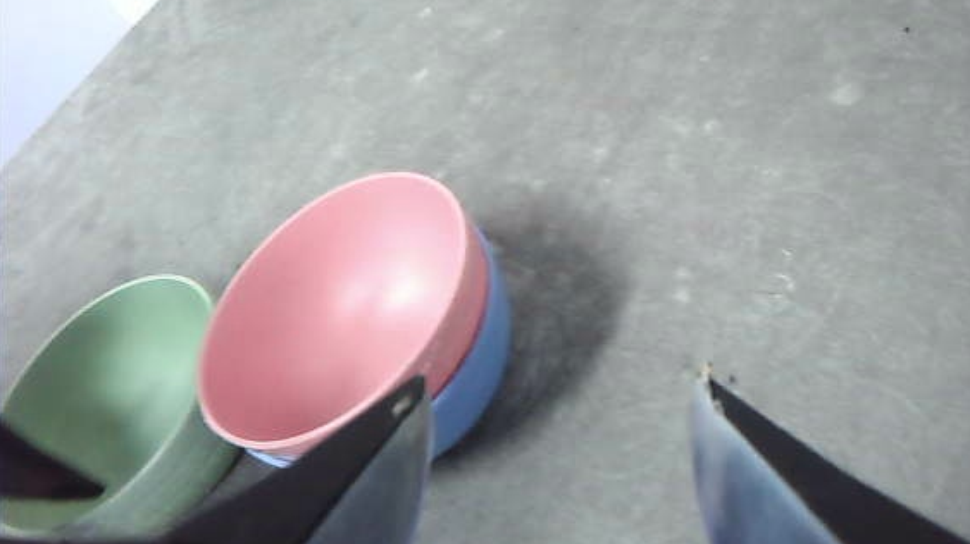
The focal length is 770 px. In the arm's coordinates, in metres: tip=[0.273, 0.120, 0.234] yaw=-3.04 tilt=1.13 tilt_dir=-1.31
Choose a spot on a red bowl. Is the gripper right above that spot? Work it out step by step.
Red bowl: at (341, 300)
Going straight down, the gripper lands: below the picture
Error right in the picture ≈ -0.188 m
Error up in the picture ≈ 0.198 m
Picture right, in the arm's axes = (cos(yaw), sin(yaw)) = (cos(-3.04), sin(-3.04)) = (-0.995, -0.101)
Picture up, in the arm's axes = (-sin(yaw), cos(yaw)) = (0.101, -0.995)
Move = error right × picture right + error up × picture up = -0.188 × (-0.995, -0.101) + 0.198 × (0.101, -0.995) = (0.207, -0.178) m
New position = tip + move = (0.273, 0.120) + (0.207, -0.178) = (0.480, -0.058) m
Distance to move = √(0.207² + (-0.178)²) = 0.273 m
Lined up (within 0.02 m)? 0.273 ≥ 0.02, so no
